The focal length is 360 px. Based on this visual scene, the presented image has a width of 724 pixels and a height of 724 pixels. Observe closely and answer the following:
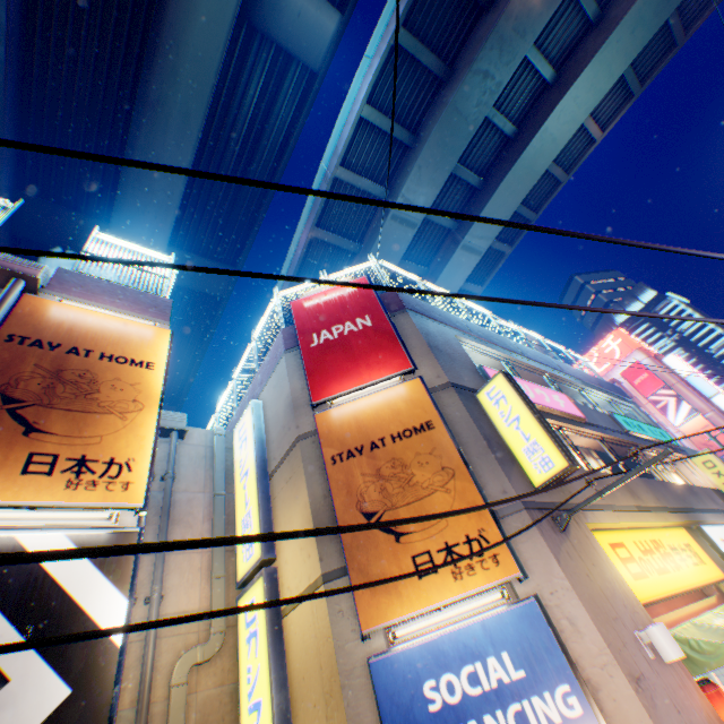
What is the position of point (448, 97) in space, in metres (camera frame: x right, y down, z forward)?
(4.20, -12.83, 17.58)

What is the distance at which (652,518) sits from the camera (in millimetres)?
9164

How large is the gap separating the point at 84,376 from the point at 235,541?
6534mm

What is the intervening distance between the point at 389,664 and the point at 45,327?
8210mm

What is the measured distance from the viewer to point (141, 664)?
6969 mm

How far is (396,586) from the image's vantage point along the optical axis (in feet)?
19.2

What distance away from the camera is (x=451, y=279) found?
81.5ft

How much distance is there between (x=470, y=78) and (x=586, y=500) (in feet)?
62.2

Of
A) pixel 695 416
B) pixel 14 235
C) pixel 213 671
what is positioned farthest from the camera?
pixel 695 416

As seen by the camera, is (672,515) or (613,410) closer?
(672,515)

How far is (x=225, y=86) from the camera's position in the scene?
55.5 feet

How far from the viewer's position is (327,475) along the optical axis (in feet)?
24.3

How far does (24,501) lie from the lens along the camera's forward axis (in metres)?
4.78

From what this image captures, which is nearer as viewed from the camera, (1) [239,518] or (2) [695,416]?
(1) [239,518]

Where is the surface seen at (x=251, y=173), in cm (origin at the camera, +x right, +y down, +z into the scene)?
(-607, -1036, 1991)

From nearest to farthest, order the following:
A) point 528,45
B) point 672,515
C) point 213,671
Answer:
point 213,671
point 672,515
point 528,45

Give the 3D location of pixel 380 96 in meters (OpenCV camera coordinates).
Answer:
(0.93, -13.21, 18.03)

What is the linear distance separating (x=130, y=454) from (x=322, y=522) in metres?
3.59

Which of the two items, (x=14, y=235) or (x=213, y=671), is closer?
(x=213, y=671)

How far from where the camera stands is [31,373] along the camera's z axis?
6.02 metres

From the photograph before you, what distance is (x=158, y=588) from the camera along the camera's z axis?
7629 millimetres

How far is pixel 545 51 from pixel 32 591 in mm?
26591

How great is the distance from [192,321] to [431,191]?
17738 millimetres
